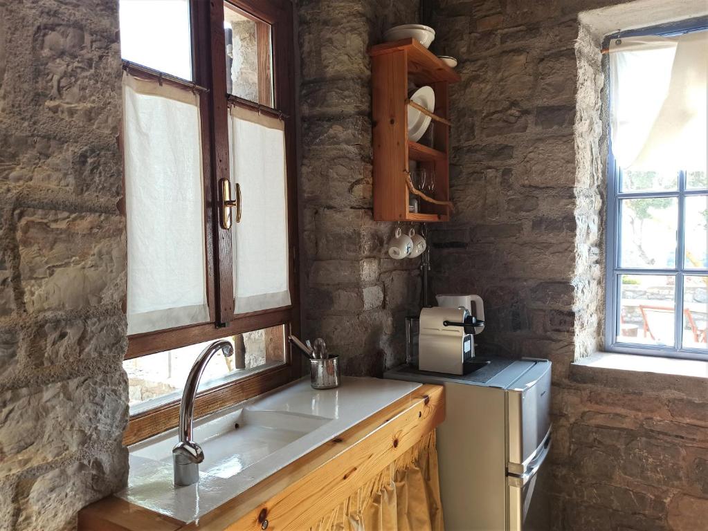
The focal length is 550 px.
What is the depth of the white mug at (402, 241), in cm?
229.9
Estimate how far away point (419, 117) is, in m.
2.342
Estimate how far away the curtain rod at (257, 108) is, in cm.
197.0
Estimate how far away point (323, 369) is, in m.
2.027
